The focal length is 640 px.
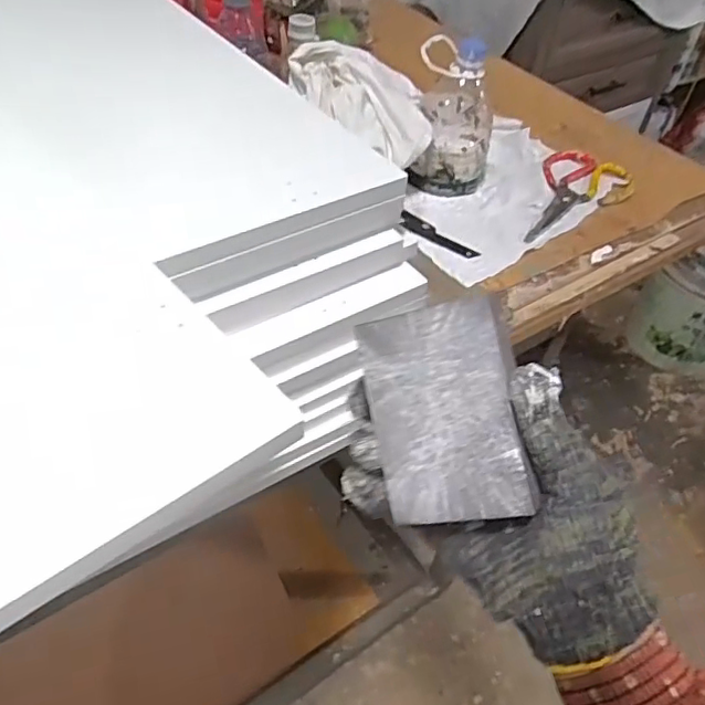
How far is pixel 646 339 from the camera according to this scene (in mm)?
1752

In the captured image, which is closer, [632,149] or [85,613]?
[632,149]

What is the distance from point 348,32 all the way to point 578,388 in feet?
3.342

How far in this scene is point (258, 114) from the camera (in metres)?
0.527

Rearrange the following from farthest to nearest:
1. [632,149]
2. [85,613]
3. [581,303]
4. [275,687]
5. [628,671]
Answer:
[275,687]
[85,613]
[632,149]
[581,303]
[628,671]

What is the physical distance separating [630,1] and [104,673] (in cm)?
184.1

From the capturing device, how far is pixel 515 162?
2.786 feet

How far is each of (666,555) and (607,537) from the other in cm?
134.1

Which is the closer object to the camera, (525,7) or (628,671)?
(628,671)

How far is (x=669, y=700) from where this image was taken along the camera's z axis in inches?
10.73

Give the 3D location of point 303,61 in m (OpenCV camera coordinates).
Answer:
(-0.055, -0.324, 0.714)

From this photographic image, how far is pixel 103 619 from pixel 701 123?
2.497 metres

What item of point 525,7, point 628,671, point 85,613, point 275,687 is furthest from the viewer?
point 525,7

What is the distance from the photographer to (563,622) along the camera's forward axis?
0.286m

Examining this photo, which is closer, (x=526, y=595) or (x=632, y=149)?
(x=526, y=595)

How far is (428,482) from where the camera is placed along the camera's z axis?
11.96 inches

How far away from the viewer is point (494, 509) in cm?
28.8

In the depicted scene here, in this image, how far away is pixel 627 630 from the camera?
275mm

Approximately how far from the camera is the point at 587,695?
0.282 meters

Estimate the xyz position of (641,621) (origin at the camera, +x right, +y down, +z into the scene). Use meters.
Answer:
(0.124, 0.116, 0.275)

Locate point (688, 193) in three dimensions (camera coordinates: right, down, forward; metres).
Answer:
(0.438, -0.206, 0.834)

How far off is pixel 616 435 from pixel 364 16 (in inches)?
44.18

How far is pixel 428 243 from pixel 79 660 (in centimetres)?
85.6
